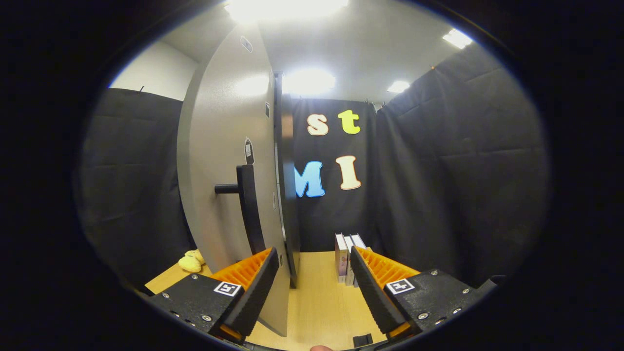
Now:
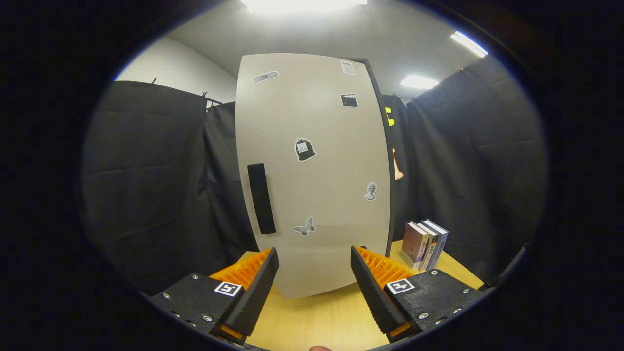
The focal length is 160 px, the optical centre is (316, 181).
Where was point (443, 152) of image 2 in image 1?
[405, 161]
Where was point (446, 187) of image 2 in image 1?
[403, 199]
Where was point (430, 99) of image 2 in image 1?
[398, 104]
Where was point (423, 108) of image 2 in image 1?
[391, 115]
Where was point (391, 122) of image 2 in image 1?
[356, 129]
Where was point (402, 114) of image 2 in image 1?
[371, 122]
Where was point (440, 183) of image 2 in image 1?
[398, 194]
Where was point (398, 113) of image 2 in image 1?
[366, 121]
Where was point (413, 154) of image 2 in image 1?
[376, 162]
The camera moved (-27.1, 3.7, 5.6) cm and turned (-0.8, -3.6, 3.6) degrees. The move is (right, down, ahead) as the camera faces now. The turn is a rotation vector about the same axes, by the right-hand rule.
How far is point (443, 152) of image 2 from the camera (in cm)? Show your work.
Same point in image 1: (405, 161)
Lens distortion: too large to triangulate
Depth by eye ~ 88.9 cm
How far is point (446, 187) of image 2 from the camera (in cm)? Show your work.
Same point in image 1: (403, 199)
Lens distortion: too large to triangulate
Depth by eye ~ 86.1 cm
